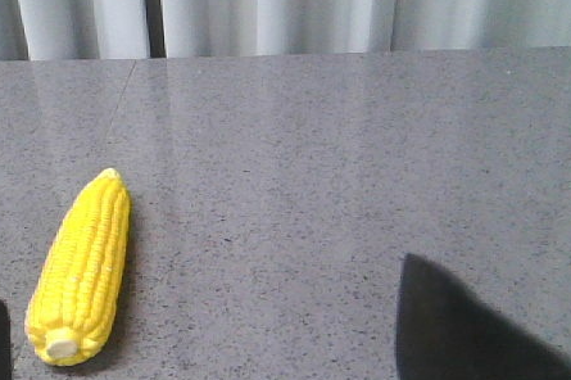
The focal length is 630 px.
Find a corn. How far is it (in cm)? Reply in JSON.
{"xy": [81, 266], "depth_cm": 37.4}
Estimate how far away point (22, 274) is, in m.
0.44
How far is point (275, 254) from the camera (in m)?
0.45
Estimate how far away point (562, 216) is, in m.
0.47
